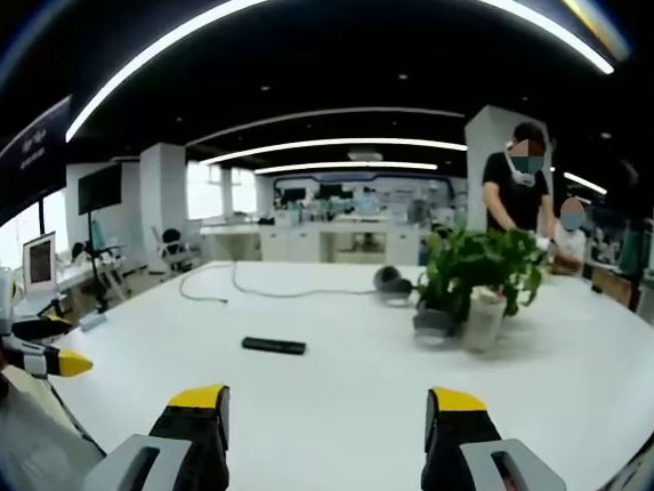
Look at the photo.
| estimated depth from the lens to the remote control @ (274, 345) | 48.7 cm |
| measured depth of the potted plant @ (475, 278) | 47.0 cm |
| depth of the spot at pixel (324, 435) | 25.9 cm |
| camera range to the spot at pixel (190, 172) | 444.0 cm |
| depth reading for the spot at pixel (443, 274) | 53.3 cm |
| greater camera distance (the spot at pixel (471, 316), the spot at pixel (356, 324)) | The spot at pixel (356, 324) |
